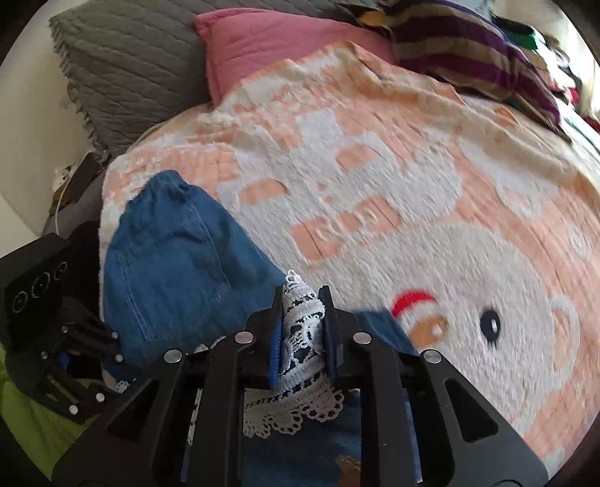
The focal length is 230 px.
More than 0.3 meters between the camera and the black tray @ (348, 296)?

This image doesn't seem to have a black tray in it.

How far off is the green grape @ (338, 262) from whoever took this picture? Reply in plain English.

This image doesn't seem to have a green grape in it.

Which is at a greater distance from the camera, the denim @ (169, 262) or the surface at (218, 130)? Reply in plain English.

Probably the surface at (218, 130).

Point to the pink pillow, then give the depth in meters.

(270, 41), 0.372 meters

